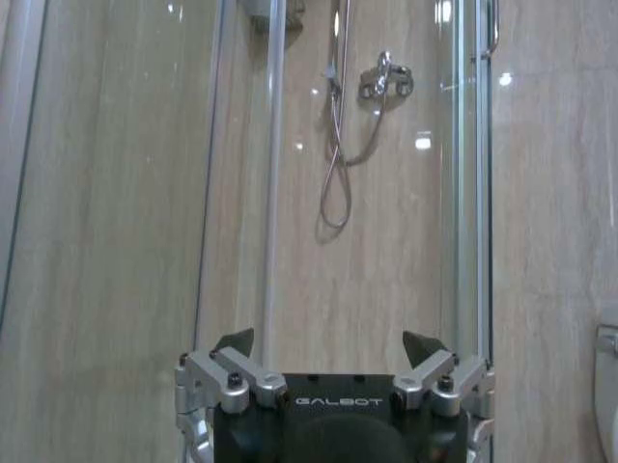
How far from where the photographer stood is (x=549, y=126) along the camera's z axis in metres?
1.066

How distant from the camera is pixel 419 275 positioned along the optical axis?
109.9cm

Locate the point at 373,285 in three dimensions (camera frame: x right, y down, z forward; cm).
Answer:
(21.9, 13.0, 113.0)

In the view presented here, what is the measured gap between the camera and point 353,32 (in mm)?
1261

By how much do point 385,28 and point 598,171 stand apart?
81.8cm

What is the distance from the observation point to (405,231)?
3.716 feet

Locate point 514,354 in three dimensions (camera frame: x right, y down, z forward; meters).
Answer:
(0.645, 0.281, 0.998)

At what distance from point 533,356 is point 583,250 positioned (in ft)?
0.987

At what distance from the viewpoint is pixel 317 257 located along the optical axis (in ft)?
3.895

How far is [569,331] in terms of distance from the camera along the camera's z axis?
0.973 m

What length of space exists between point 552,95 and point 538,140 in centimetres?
12.8

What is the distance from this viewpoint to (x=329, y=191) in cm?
121.2

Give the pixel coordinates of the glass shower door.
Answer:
(271, 174)

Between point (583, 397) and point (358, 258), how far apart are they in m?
0.744

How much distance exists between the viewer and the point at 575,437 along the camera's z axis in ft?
3.061
